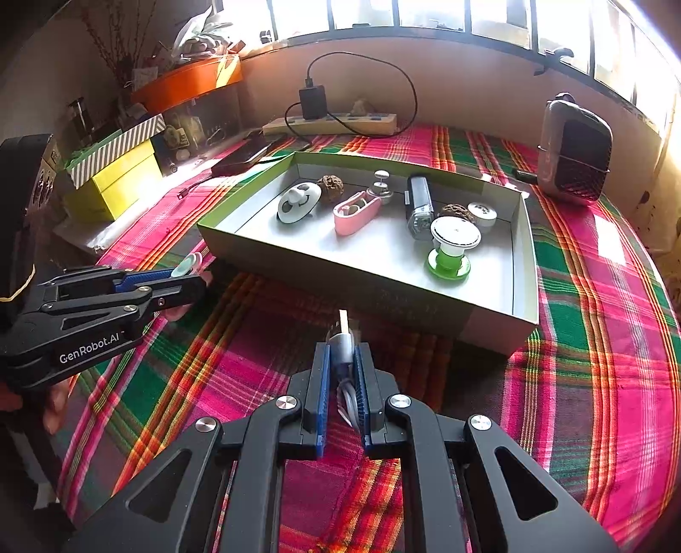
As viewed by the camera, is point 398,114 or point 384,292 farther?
point 398,114

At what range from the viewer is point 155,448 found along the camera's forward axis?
10.6 centimetres

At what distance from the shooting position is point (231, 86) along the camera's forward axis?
44.3 cm

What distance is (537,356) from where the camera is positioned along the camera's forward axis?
0.123 meters

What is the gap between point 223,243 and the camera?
7.21 inches

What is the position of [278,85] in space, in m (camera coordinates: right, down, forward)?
(-0.140, -0.468, 0.471)

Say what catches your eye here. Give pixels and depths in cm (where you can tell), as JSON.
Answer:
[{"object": "white USB cable", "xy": [347, 396]}, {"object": "pink case", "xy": [187, 264], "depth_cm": 15.8}]

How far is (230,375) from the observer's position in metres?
0.140

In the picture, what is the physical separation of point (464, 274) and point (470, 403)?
0.087 m

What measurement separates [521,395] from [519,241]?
0.118 m

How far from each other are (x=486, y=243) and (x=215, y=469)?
223mm

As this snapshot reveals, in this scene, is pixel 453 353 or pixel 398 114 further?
pixel 398 114

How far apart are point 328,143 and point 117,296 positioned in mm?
373

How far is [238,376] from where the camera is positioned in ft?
0.458

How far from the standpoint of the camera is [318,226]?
22.1cm

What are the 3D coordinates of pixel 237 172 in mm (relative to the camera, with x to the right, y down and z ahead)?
(-147, -165, 335)

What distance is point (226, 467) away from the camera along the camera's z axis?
0.197 ft

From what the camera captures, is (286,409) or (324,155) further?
(324,155)
